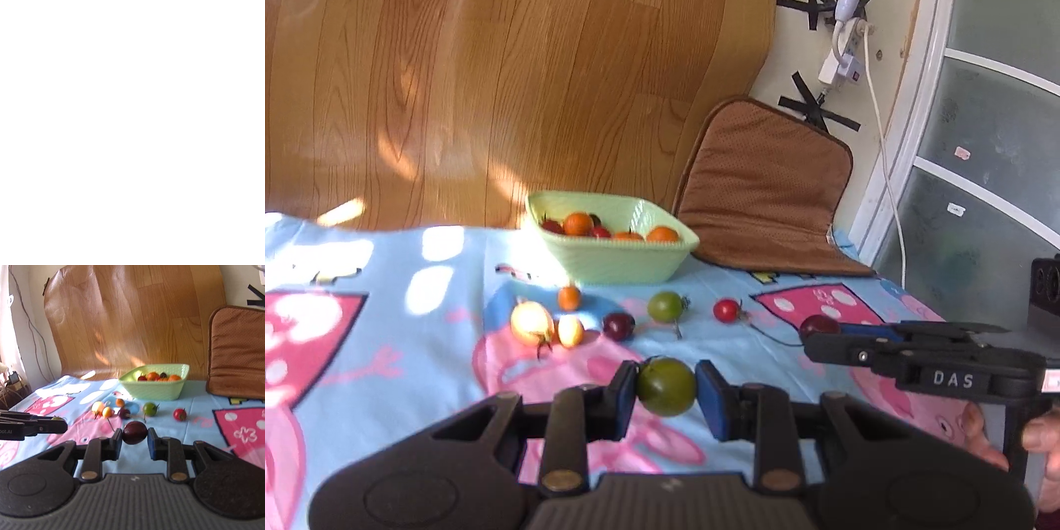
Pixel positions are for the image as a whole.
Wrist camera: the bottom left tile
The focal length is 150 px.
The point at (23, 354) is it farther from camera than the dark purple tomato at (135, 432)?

yes

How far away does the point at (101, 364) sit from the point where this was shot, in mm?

630 millimeters

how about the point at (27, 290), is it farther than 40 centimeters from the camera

yes

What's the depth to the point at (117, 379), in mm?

562 millimeters

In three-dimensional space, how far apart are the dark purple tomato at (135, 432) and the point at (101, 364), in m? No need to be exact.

0.54 meters

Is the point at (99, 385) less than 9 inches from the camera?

no

